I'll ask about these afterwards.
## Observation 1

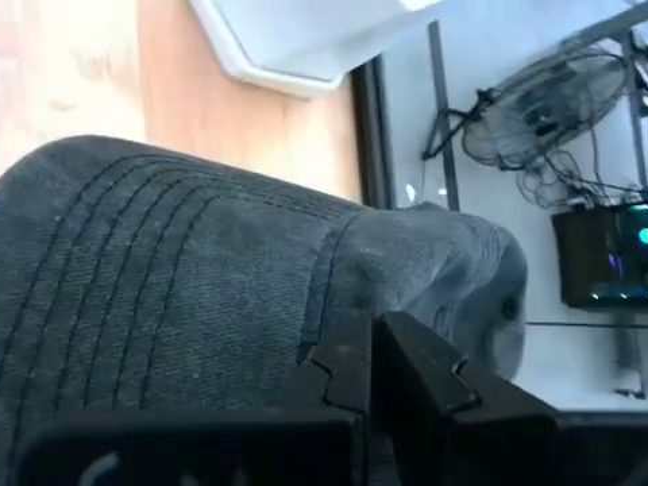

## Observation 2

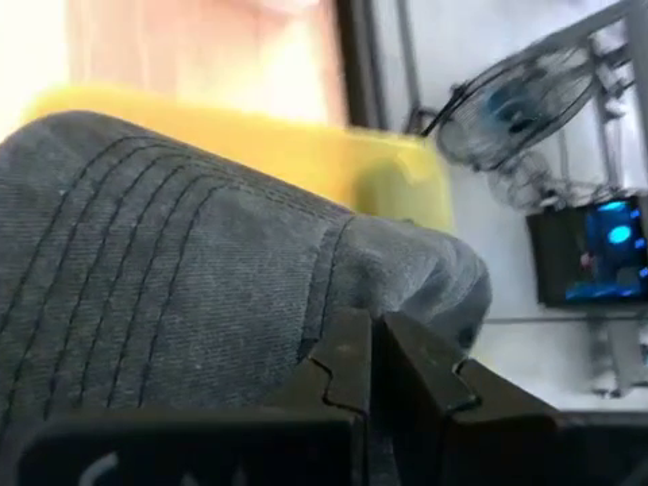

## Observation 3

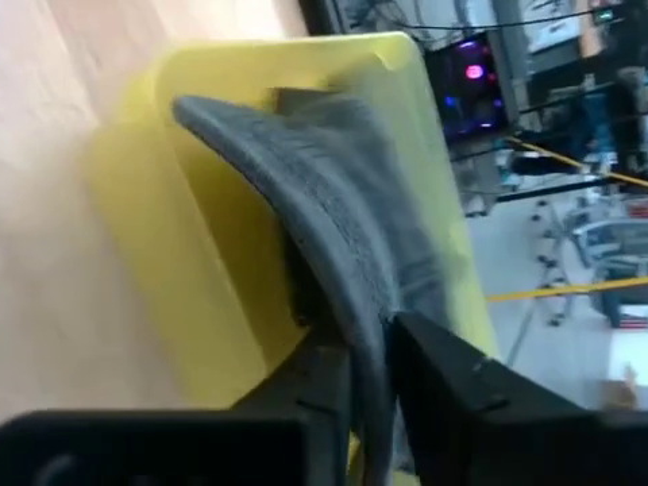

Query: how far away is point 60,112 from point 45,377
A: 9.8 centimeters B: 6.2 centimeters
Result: A
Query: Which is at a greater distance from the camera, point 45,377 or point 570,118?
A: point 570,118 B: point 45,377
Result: A
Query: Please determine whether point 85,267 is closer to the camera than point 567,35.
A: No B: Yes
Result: B
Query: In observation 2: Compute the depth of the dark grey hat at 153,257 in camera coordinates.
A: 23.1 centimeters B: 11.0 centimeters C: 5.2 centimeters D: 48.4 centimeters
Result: B
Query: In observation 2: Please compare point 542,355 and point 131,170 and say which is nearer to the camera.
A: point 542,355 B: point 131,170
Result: B
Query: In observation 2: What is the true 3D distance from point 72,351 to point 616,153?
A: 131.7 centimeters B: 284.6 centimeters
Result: B
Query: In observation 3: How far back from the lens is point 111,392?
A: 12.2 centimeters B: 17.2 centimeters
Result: B
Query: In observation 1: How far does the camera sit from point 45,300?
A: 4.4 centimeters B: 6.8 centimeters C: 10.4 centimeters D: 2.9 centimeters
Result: C
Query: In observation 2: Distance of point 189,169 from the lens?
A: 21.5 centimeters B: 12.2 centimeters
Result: B
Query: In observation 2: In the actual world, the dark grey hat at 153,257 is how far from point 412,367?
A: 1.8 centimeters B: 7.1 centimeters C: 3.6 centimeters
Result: B
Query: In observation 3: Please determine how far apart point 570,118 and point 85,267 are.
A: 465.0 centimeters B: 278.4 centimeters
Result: B
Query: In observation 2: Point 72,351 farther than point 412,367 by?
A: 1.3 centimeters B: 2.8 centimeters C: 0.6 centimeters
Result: B
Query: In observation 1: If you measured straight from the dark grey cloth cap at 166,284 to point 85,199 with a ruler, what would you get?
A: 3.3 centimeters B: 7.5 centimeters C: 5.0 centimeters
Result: A
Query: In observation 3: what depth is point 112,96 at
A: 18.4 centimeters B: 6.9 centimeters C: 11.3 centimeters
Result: A
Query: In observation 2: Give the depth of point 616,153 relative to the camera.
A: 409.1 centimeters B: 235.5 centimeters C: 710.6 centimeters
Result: B
